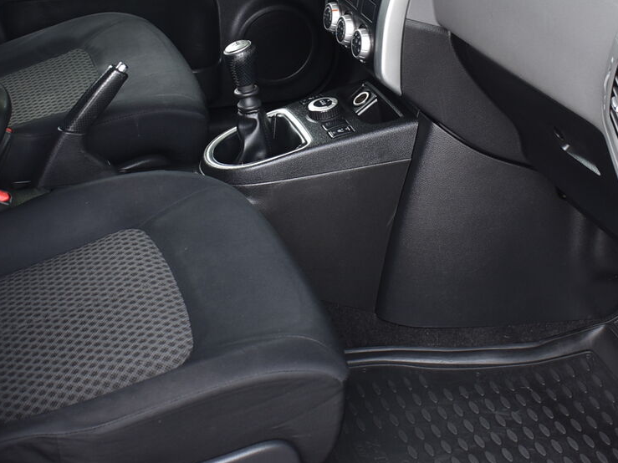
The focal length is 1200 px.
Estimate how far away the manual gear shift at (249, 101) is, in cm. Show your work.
Edges: (238, 40), (256, 161)
Actual size ≈ 18.3 cm
Apparent size = √((256 − 238)² + (161 − 40)²) = 122 px
Distance = focal length × actual size / apparent size = 1200 × 18.3 / 122 = 180.0 cm
